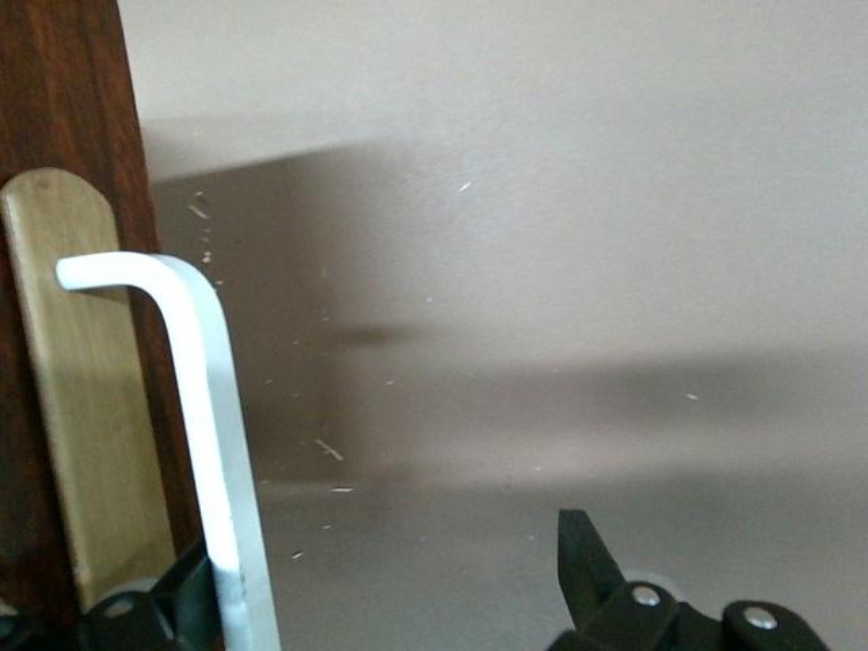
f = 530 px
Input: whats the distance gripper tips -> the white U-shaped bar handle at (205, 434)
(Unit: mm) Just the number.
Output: 76
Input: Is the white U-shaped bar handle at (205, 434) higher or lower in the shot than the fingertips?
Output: higher
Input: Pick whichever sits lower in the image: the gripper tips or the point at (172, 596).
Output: the point at (172, 596)
